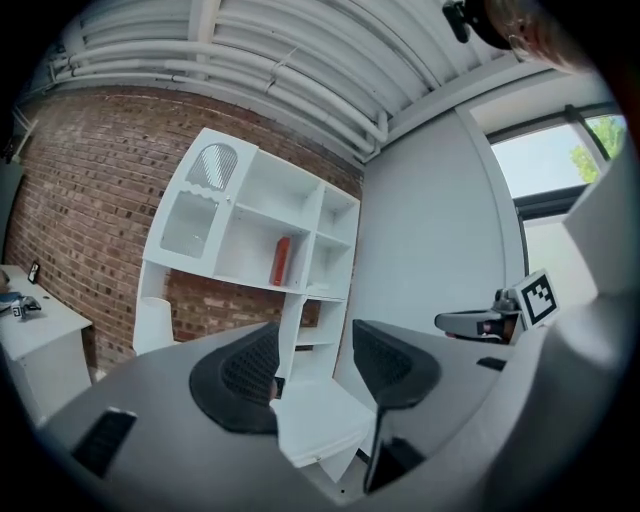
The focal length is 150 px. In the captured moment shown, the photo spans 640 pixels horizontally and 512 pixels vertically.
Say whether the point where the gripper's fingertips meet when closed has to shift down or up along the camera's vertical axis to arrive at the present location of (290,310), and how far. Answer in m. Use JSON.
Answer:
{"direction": "down", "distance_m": 0.255}

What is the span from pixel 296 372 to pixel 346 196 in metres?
1.112

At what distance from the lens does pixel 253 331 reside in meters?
0.077

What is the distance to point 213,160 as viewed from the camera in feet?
1.714

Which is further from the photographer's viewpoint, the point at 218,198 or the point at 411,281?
the point at 411,281

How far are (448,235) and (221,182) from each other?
1204mm

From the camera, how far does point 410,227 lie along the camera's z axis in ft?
3.141

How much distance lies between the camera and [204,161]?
0.502 meters

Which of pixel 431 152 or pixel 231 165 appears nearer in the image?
pixel 231 165

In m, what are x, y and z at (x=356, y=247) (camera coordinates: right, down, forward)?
(0.335, -0.056, 1.357)

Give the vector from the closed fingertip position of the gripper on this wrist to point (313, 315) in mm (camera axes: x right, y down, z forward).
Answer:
(-54, 392, 927)

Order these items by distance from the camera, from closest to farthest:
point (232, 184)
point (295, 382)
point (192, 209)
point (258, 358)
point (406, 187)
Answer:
point (258, 358) → point (192, 209) → point (232, 184) → point (295, 382) → point (406, 187)

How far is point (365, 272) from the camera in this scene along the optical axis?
120.1cm

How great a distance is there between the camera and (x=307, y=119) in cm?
97.6

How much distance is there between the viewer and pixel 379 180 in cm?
130.1

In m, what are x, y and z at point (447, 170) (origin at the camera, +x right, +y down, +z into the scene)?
(0.865, -0.565, 0.765)

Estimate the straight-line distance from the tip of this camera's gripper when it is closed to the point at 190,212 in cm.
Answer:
66.9

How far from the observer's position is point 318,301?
3.485 ft

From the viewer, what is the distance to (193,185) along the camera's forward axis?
47.5 centimetres

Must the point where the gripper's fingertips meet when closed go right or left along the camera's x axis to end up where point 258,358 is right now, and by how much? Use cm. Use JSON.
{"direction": "left", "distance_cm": 4.1}

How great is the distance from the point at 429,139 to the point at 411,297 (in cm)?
125.0

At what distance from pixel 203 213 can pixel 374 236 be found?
1.161 meters

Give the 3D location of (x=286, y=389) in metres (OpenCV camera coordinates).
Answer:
(-0.162, 0.662, 0.578)

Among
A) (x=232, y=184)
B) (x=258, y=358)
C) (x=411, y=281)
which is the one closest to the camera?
(x=258, y=358)

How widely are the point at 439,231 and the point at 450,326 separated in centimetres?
84.8

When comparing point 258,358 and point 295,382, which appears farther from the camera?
point 295,382

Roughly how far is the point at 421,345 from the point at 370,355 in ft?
0.105
